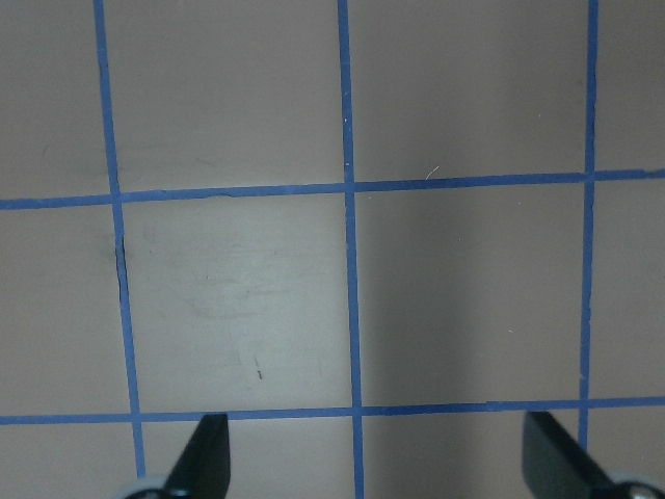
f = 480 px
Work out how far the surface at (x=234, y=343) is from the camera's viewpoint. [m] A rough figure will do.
Measured from the camera, the surface at (x=234, y=343) is 0.51 m away.
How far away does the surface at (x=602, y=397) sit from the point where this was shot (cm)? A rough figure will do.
From where the picture was taken, the surface at (x=602, y=397) is about 51 cm away.
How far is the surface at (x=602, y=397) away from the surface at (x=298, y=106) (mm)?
The surface at (x=602, y=397) and the surface at (x=298, y=106) sit about 438 mm from each other.
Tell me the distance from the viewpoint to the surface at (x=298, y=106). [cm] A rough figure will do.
In camera coordinates, the surface at (x=298, y=106) has a depth of 48 cm.
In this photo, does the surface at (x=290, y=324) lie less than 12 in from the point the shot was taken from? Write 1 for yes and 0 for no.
0
